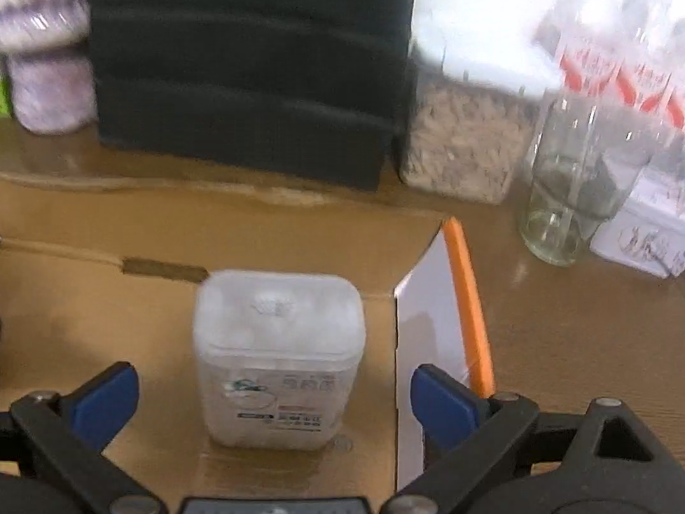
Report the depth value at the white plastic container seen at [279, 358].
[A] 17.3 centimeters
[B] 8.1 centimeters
A
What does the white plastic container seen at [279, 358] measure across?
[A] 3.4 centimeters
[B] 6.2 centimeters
B
